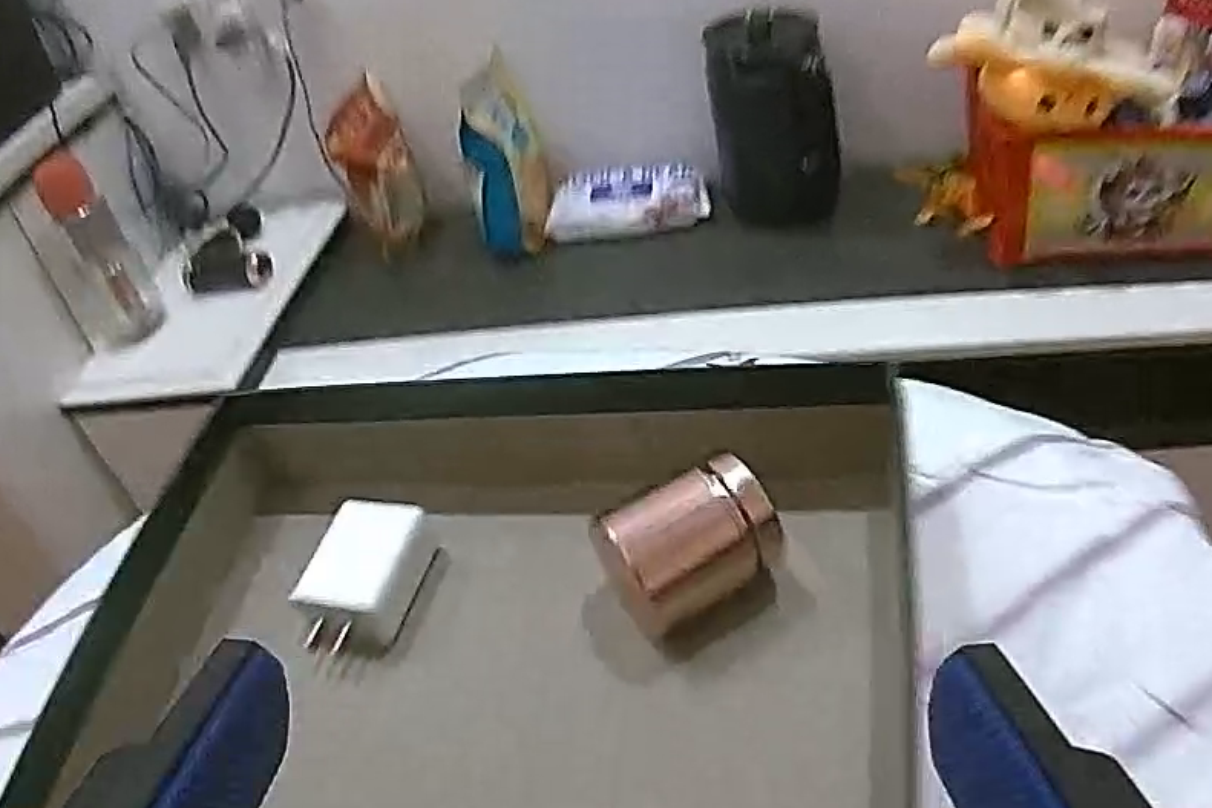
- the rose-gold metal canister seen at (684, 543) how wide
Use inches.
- From the image, the width of the rose-gold metal canister seen at (684, 543) is estimated at 2.3 inches.
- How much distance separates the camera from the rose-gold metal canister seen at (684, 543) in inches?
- The z-distance from the camera to the rose-gold metal canister seen at (684, 543) is 11.7 inches.
